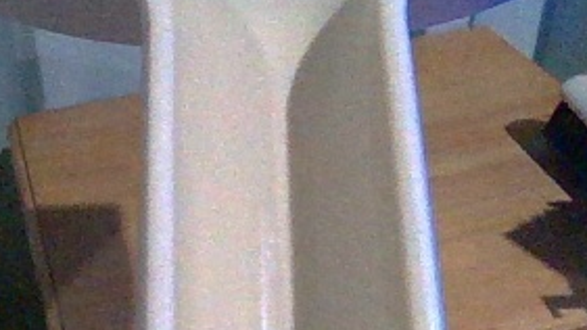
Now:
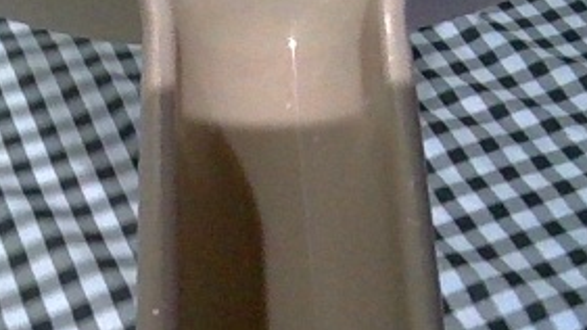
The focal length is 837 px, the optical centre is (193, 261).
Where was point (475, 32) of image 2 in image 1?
hidden
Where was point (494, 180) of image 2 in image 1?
out of view
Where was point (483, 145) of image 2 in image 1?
out of view
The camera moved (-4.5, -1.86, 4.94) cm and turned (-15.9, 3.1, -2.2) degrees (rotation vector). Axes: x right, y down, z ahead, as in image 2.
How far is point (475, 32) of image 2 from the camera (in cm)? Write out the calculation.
In image 1: hidden, so can't triangulate
Depth ≈ 52.4 cm
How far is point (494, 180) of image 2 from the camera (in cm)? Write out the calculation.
In image 1: out of view, so can't triangulate
Depth ≈ 46.1 cm
